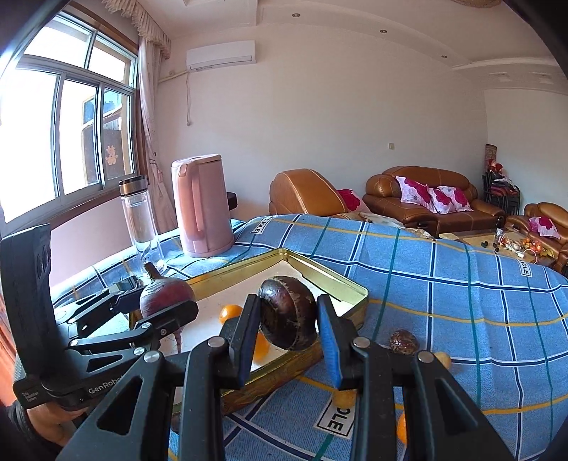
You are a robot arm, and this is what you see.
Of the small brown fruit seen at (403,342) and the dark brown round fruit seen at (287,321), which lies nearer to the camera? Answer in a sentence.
That's the dark brown round fruit.
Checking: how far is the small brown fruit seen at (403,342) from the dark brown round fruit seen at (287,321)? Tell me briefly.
Just about 0.18 meters.
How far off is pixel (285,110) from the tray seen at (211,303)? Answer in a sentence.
They're about 2.45 meters apart.
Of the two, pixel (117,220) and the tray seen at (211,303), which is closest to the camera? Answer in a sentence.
That would be the tray seen at (211,303).
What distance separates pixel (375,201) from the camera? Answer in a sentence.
That's 2.30 meters.
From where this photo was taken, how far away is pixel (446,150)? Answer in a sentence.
It's about 2.47 meters away.
